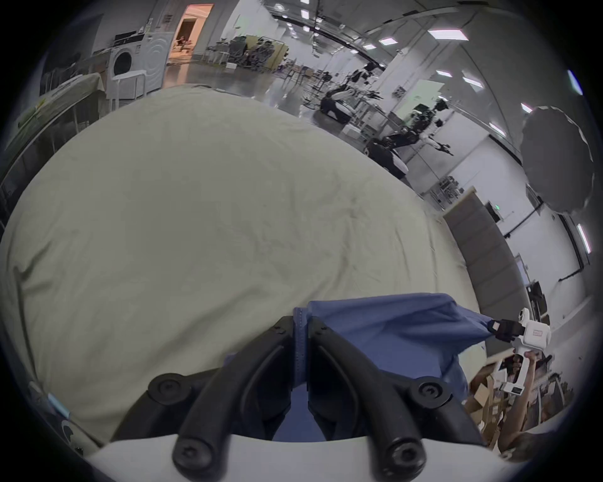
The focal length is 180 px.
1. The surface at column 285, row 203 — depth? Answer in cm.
35.2
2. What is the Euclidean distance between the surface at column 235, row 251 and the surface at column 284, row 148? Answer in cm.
38.2
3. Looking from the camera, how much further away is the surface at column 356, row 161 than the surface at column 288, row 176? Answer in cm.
32.7
